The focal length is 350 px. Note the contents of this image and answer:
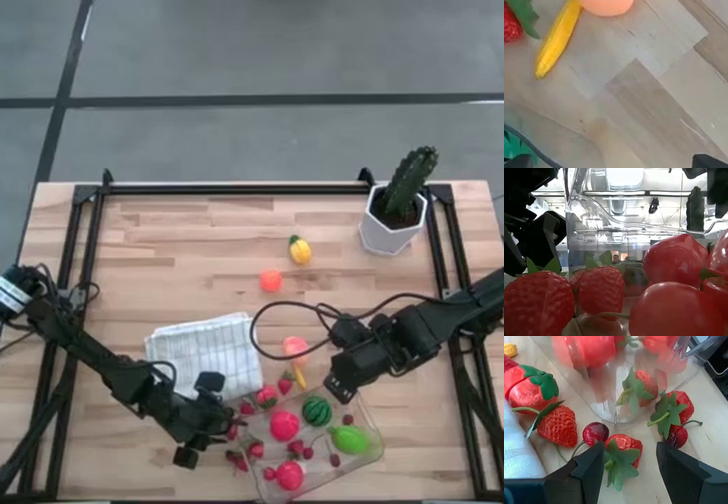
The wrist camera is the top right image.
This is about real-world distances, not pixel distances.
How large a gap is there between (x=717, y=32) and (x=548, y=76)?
0.374 feet

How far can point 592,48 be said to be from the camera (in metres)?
0.238

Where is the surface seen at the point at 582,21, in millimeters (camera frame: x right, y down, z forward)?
(-23, -42, 239)

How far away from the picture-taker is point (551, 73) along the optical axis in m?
0.241

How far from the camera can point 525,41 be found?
24.2 centimetres

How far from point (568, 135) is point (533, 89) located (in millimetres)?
40

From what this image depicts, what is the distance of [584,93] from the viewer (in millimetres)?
239

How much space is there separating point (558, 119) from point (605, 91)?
0.124 feet

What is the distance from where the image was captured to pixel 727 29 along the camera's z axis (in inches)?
9.06

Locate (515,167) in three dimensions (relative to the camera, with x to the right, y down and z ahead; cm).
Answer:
(-2.7, 2.2, 9.1)

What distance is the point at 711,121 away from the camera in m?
0.232

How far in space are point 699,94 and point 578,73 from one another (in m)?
0.081

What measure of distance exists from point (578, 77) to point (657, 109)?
0.057m

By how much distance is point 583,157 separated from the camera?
24.0cm

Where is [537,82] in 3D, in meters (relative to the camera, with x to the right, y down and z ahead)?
(-0.055, -0.001, 0.242)

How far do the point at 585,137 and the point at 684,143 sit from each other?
0.066 meters

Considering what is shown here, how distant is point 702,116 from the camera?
23.2 centimetres

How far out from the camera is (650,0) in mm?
235
